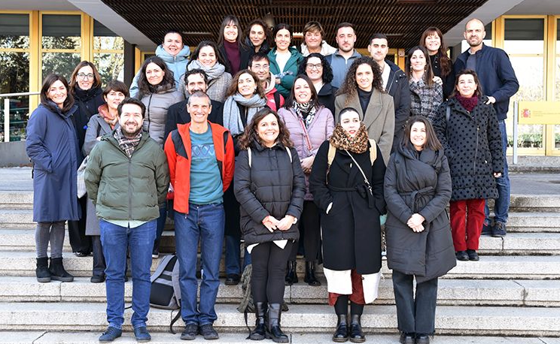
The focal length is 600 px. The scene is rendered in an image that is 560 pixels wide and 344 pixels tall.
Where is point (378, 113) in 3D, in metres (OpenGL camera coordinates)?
(0.85, 0.50, -5.14)

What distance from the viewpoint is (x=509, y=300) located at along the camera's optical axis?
5.18 meters

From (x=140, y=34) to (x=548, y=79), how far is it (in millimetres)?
10921

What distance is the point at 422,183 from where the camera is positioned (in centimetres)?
458

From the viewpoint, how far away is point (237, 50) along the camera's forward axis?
19.3 ft

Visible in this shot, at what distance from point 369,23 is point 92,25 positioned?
7859 mm

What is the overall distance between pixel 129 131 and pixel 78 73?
139cm

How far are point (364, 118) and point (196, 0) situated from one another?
829 cm

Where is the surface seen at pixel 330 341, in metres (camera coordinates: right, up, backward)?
(0.40, -1.32, -4.70)

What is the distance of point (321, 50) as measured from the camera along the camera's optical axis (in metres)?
6.12

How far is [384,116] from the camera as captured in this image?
5.16 meters

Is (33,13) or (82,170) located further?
(33,13)

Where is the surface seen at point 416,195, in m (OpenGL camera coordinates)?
(1.04, -0.18, -4.57)

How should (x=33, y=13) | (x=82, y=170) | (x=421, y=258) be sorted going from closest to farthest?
(x=421, y=258) < (x=82, y=170) < (x=33, y=13)

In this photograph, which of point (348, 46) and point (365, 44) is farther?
point (365, 44)

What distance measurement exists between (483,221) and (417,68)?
1550 millimetres

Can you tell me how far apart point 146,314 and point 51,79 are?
2.23 metres

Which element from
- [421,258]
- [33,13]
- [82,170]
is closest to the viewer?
[421,258]

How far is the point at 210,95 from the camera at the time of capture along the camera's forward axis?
5430 mm

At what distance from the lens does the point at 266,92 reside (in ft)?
17.5

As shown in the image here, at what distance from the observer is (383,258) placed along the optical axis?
546 centimetres

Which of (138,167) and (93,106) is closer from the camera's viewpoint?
(138,167)

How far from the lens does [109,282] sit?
460 centimetres
